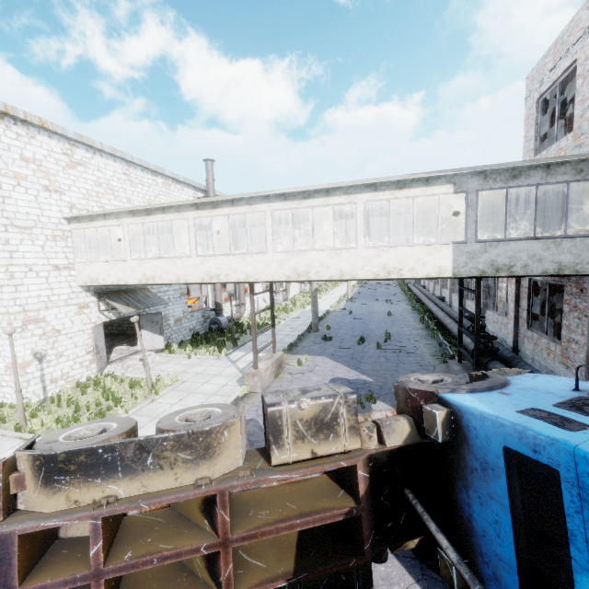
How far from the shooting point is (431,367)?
543 inches

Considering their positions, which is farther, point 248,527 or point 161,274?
point 161,274

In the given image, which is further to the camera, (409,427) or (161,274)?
(161,274)

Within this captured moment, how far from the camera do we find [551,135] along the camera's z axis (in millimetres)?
12141

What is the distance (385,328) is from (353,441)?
1858 centimetres

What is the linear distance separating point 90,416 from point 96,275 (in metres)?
6.00

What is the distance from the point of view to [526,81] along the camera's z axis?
1231 centimetres

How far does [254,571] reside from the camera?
4.06 meters

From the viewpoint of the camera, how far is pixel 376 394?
1127 centimetres

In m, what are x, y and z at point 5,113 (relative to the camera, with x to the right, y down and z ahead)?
(-10.62, -6.66, 10.84)

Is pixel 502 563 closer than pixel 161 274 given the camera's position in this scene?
Yes

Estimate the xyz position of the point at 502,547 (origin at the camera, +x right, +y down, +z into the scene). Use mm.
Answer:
(2546, 3100, 3613)

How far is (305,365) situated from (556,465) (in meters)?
12.1

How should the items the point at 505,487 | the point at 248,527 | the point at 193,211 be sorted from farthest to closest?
the point at 193,211
the point at 248,527
the point at 505,487

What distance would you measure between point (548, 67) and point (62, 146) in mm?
19604

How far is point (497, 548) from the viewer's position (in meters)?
3.68

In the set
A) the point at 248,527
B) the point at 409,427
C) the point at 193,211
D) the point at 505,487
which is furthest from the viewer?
the point at 193,211

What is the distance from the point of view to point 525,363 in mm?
10383

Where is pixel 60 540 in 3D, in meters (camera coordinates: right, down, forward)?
(-3.16, 3.33, 3.98)

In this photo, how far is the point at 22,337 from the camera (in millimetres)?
11422

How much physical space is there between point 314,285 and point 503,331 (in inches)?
451

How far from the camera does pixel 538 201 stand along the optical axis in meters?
11.0

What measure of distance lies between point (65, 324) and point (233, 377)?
7706mm
